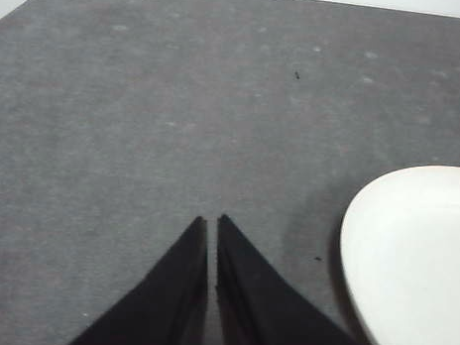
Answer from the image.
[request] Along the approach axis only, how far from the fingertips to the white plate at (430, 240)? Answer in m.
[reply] 0.144 m
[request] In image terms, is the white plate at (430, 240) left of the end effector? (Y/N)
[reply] N
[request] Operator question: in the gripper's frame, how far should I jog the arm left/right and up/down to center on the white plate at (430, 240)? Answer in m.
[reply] right by 0.141 m, then down by 0.105 m
